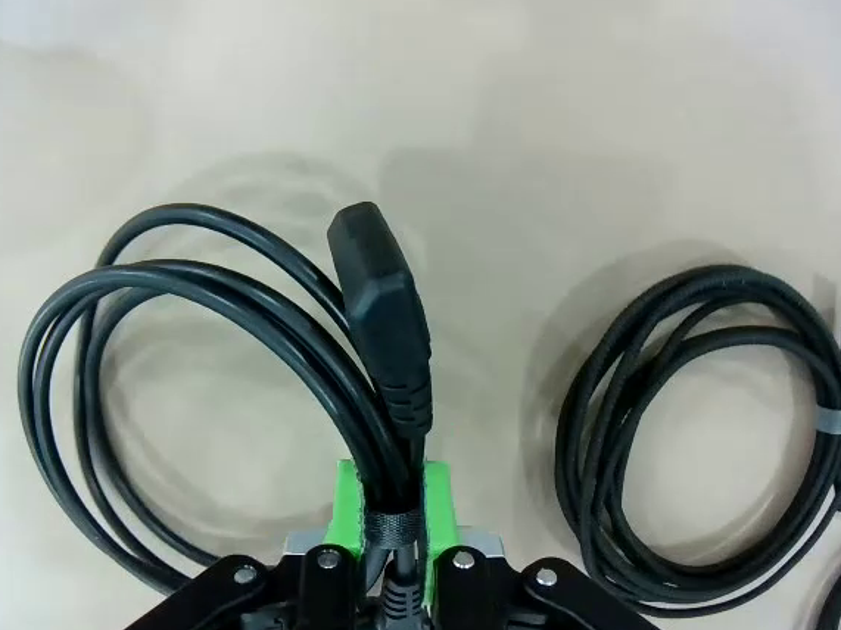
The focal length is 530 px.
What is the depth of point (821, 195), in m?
0.150
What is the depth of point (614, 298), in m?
0.171
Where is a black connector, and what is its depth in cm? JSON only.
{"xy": [385, 312], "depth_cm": 10.8}
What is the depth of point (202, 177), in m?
0.185
